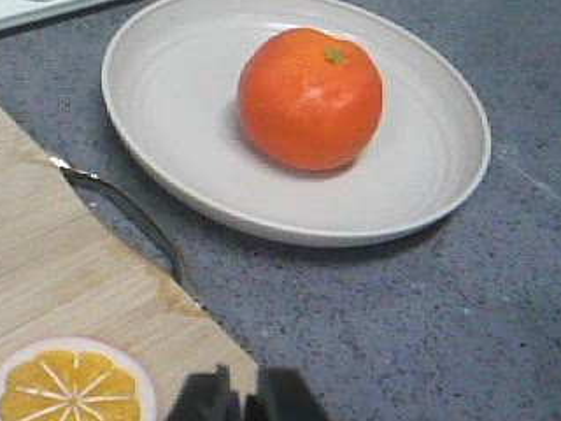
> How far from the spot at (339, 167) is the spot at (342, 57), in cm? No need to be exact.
I get 6 centimeters.
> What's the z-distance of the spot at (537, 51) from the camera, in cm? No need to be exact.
Its depth is about 57 centimeters.
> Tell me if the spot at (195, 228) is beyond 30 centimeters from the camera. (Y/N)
Y
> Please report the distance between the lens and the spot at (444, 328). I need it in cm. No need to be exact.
38 centimeters or so.
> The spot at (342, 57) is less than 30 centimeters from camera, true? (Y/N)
N
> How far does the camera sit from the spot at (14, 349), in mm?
I'd estimate 302 millimeters.
